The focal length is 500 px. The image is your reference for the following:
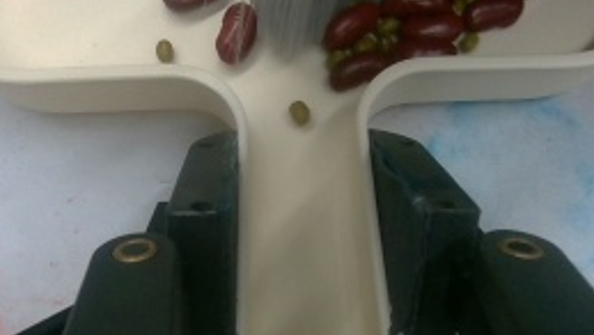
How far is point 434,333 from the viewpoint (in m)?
0.07

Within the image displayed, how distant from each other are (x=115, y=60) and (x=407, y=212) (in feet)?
0.26

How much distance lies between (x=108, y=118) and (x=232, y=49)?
0.125 ft

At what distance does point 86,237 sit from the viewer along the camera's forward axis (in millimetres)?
114

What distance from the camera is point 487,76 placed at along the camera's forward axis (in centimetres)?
9.9

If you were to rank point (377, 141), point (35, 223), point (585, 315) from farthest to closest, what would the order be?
point (35, 223), point (377, 141), point (585, 315)

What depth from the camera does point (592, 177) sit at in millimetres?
118

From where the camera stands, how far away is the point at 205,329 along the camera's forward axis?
0.221ft

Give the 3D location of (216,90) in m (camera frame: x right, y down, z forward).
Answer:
(-0.015, -0.014, 0.093)

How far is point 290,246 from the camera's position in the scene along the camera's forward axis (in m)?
0.10

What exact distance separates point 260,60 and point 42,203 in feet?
0.20

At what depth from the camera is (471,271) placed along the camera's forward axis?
6.6 cm

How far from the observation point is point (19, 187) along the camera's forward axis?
118 millimetres

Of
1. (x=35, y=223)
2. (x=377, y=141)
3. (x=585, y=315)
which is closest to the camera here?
(x=585, y=315)

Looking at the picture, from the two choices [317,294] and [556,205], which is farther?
[556,205]

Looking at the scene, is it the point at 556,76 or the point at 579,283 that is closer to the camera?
the point at 579,283

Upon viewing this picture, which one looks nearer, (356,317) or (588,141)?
(356,317)

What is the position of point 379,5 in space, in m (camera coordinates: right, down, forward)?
(0.018, -0.036, 0.115)

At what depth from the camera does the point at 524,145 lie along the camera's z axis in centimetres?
12.1

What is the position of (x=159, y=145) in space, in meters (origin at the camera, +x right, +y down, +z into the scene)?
(-0.034, -0.005, 0.122)

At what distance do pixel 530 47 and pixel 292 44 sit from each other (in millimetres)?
54

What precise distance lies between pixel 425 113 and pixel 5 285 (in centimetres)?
10.6
